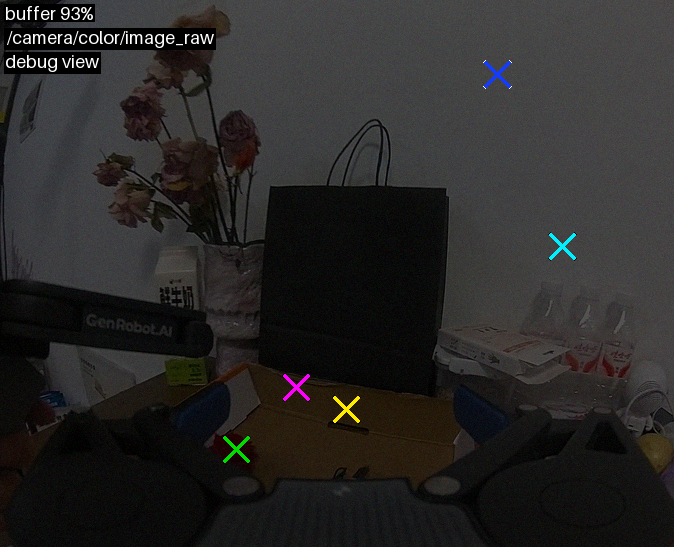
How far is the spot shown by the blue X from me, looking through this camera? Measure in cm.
Looks like 42.3 centimeters.

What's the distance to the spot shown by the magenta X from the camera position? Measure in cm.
About 45.8 centimeters.

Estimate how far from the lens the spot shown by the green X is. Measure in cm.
It's roughly 33.7 centimeters from the lens.

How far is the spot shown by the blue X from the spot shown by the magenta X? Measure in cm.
It's about 56.0 centimeters.

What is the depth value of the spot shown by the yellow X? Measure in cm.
43.7 centimeters, roughly.

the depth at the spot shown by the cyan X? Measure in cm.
I'd say 42.0 centimeters.

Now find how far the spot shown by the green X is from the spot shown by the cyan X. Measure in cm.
Roughly 50.9 centimeters.

